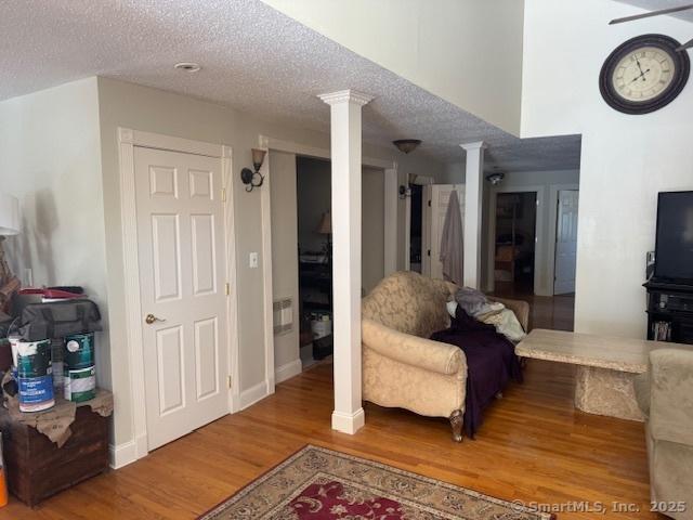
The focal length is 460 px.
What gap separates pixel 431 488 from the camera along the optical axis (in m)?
2.52

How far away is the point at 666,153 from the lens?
396 centimetres

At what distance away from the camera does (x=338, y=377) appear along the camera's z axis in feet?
10.5

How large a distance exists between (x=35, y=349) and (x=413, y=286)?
271 centimetres

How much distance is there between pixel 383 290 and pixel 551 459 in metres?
1.61

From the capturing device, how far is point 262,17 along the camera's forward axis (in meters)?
1.80

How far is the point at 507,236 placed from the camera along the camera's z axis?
10078mm

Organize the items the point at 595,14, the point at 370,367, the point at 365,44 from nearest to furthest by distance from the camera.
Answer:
the point at 365,44
the point at 370,367
the point at 595,14

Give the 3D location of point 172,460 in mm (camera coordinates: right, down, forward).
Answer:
(-1078, 1246, 2854)

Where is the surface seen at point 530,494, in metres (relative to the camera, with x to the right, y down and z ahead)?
(0.98, 1.26, 2.46)

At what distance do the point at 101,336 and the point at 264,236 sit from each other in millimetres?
1456

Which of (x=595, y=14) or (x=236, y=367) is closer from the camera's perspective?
(x=236, y=367)

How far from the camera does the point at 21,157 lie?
10.1 ft

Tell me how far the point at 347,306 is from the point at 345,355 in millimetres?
352

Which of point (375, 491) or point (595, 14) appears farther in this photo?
point (595, 14)

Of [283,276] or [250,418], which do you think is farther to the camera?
[283,276]

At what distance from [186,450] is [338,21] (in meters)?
2.68

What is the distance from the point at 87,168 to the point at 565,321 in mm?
6194

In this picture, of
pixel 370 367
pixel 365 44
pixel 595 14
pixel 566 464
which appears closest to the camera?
pixel 365 44

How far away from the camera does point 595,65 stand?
425cm

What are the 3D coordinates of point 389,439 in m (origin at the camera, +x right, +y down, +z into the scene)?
(0.29, 1.21, 3.10)

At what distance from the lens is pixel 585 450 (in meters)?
2.94

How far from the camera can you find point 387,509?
2.33m
